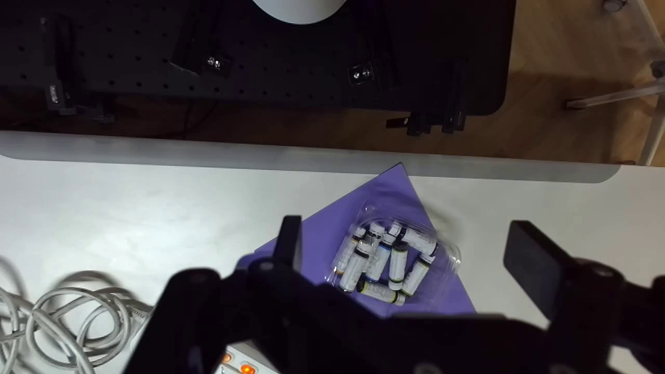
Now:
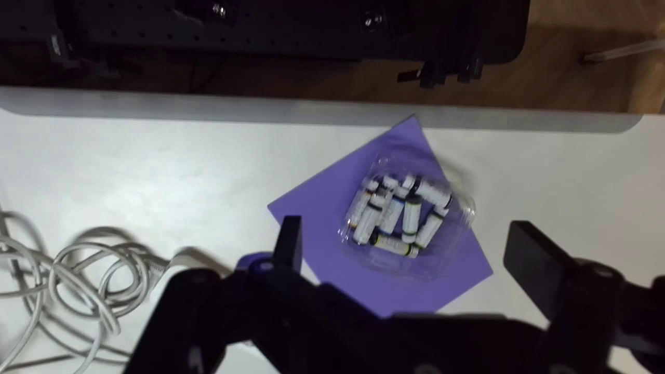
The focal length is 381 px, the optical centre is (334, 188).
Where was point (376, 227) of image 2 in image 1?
[362, 274]
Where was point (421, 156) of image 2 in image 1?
[408, 203]
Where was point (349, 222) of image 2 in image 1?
[335, 269]
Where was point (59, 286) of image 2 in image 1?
[36, 333]
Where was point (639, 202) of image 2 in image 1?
[622, 249]
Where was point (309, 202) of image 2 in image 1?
hidden
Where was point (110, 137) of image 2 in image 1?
[101, 181]
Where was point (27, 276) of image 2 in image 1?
[4, 322]
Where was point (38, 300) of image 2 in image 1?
[13, 348]
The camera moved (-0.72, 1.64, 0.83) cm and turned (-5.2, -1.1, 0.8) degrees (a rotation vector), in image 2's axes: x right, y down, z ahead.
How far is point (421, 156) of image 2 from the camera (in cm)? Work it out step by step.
Match in image 1: (408, 203)
Lens distortion: small
Without the rotation = (408, 203) rotated by (5.2, 1.1, -0.8) degrees = (416, 167)
Parallax in y = 167 - 156 = 11 px
Pixels from centre = 167 - 188 = -21 px
Depth = (focal length * move down - pixels from centre * move ahead) / parallax = (381 * 1.64 - (-21) * 0.83) / 11 = (624.84 - (-17.43)) / 11 = 642.27 / 11 = 58.4 cm
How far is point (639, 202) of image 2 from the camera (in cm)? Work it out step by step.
Match in image 1: (622, 249)
Lens distortion: small
Without the rotation = (622, 249) rotated by (5.2, 1.1, -0.8) degrees = (631, 211)
Parallax in y = 211 - 202 = 9 px, too small to triangulate
Depth: about 70.5 cm
